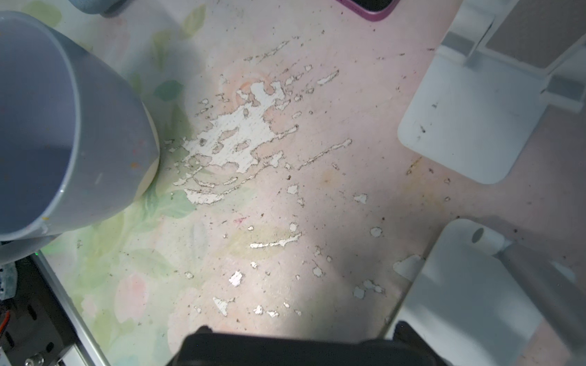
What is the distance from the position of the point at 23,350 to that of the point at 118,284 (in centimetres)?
10.7

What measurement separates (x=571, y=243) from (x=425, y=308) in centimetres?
8.8

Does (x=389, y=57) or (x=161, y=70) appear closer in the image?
(x=389, y=57)

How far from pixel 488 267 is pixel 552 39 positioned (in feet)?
0.356

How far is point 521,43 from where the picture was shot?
0.365 ft

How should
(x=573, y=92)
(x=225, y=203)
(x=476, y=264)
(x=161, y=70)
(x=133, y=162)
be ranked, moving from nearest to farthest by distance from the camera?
(x=573, y=92), (x=476, y=264), (x=133, y=162), (x=225, y=203), (x=161, y=70)

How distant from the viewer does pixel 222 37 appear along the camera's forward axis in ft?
0.635

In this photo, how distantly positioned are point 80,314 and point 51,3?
0.273m

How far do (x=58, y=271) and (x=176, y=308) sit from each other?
133mm

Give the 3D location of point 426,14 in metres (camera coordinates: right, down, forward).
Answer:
(0.086, -0.100, 0.157)

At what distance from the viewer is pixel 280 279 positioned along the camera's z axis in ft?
0.554

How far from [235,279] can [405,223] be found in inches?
5.07

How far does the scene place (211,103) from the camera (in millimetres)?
193

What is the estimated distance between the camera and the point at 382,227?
0.506 ft

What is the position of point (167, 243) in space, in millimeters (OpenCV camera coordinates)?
(-104, 48, 196)

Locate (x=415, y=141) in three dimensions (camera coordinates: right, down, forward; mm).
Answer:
(76, -23, 146)

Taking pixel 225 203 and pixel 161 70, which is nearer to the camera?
pixel 225 203

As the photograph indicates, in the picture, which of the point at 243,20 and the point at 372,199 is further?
the point at 243,20

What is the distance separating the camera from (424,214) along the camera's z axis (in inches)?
5.85

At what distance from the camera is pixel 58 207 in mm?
125

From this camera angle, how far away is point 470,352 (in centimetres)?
13.1

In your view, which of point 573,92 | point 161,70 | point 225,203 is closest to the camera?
point 573,92

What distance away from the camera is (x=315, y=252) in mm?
164
